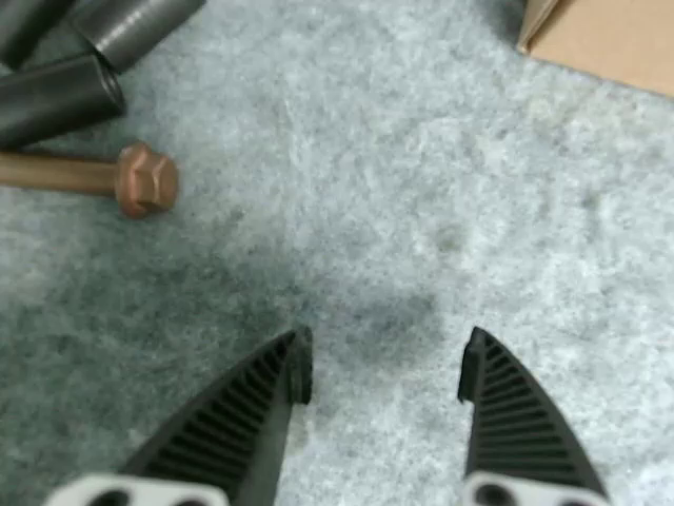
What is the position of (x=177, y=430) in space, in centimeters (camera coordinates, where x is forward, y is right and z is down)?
(8.7, -3.2, 3.2)

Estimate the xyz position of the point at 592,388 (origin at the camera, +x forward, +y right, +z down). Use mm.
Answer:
(136, 69, 38)

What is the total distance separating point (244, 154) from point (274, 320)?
4.7cm

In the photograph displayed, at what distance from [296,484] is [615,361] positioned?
0.095 meters

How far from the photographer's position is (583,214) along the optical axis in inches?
5.51

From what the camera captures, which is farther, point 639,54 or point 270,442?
point 639,54

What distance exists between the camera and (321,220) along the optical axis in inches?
5.25

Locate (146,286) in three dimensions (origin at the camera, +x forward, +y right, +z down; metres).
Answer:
(0.131, -0.056, 0.009)

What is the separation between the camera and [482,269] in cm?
13.6

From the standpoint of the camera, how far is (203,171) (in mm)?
132

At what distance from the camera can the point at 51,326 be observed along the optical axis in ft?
0.414

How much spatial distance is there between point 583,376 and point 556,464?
0.063 metres

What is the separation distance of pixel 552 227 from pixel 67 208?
0.136m

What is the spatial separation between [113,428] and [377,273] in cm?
8.2

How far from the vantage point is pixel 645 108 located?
144 millimetres

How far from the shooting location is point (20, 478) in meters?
0.122

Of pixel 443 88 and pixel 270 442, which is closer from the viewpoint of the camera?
pixel 270 442

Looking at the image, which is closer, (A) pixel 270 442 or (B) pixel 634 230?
(A) pixel 270 442

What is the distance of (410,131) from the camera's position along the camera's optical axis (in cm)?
13.8

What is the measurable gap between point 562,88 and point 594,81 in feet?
0.033

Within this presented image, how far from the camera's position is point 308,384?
0.115 m
